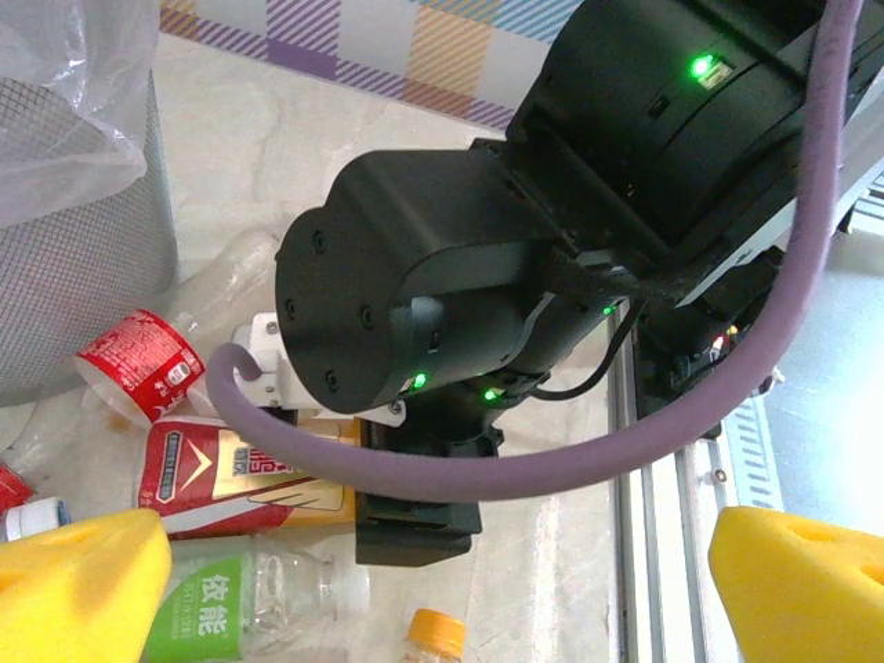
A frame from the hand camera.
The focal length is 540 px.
1. Seen from the camera, in which direction would pushing the orange cap seen at (439,634) sideways first bring it nearer to the red-labelled bottle seen at (138,362): right or left?
left
2. Relative to the red-labelled bottle seen at (138,362), is the camera's pointing error a leftward one?
no
3. With x set to the green-labelled bottle seen at (236,608)'s center column, would img[:, :x] contain the orange cap seen at (439,634)'s center?
no
4. To bring the green-labelled bottle seen at (236,608) and the gripper together by moving only the gripper, which way should it go in the camera view: left or right?
left
